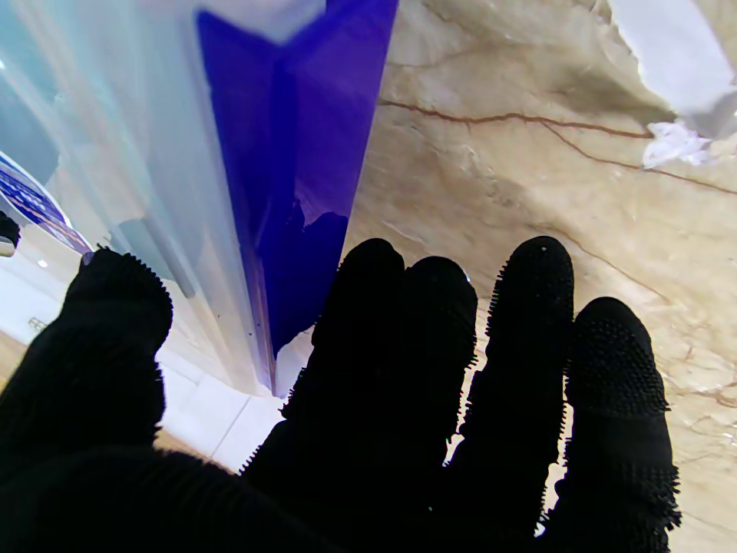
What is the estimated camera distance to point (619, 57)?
0.086m

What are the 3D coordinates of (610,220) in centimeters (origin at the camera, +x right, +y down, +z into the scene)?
(6.6, -1.5, 11.5)

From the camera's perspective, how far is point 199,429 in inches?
15.15

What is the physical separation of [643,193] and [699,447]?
0.142 metres

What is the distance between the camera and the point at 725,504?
206 mm

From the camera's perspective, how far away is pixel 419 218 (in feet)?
0.508

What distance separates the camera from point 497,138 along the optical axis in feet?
0.373

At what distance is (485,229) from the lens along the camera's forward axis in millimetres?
142

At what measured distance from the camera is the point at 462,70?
10.4 centimetres

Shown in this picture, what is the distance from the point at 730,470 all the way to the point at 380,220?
189mm

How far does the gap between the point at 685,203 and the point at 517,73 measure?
51mm

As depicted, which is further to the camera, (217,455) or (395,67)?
(217,455)

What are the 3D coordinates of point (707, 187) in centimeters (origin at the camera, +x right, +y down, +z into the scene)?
(7.7, -2.0, 9.6)

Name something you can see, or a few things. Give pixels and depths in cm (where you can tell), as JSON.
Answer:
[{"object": "torn white scrap", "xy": [683, 114], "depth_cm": 8.8}, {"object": "blue latch", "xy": [300, 176]}]

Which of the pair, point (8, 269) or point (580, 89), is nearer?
point (580, 89)

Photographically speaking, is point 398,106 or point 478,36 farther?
point 398,106

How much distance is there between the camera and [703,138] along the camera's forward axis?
8.9 centimetres

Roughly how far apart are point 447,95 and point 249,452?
370 millimetres
